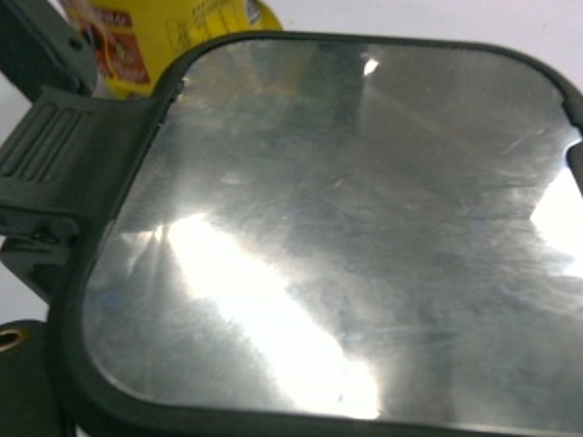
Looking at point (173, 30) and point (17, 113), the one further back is point (17, 113).
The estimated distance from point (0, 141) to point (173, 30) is 10.7 cm.
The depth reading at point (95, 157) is 7.8 cm.
